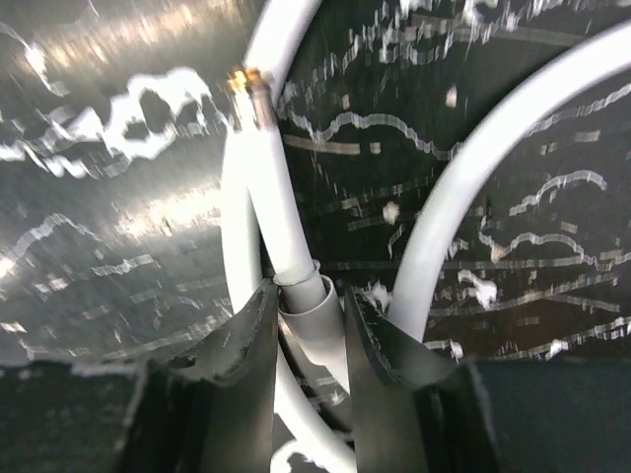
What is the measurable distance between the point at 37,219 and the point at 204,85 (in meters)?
0.09

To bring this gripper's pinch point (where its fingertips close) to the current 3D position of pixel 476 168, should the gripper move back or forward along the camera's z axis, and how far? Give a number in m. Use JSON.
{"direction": "back", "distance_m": 0.018}

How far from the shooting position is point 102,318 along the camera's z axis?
163 millimetres

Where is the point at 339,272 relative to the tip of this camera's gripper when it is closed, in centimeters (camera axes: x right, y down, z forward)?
(1.0, -0.6, 1.2)

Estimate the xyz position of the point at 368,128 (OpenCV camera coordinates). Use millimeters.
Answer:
(18, -42, 146)

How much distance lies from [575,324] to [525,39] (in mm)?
124

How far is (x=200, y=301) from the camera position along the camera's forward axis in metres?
0.16

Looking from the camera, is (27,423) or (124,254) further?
(124,254)

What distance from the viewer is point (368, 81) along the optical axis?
0.464 feet

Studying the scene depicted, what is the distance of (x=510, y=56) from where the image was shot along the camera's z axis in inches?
5.54

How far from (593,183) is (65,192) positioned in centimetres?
21.0

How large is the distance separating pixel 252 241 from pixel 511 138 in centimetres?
9.7

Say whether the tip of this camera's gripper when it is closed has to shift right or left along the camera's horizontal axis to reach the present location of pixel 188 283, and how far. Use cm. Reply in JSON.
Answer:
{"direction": "left", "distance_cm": 5.3}

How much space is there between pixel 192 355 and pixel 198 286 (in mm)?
83

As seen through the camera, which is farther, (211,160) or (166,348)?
(166,348)

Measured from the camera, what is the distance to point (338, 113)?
0.14 meters

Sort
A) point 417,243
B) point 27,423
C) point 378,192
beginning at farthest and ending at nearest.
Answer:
point 378,192, point 417,243, point 27,423

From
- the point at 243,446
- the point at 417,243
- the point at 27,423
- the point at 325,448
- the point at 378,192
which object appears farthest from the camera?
the point at 325,448

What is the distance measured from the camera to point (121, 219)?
0.15 meters

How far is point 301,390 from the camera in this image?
170mm

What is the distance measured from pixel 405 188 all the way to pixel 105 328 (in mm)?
140

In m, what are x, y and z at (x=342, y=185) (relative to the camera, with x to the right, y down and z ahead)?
(0.009, -0.022, 0.152)

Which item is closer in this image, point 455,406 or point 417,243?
point 455,406

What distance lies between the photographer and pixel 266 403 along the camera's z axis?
91mm

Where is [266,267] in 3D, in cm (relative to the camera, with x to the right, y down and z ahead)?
(-2.0, 1.0, 14.9)

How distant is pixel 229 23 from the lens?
0.13m

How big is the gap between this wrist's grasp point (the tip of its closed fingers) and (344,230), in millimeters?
28
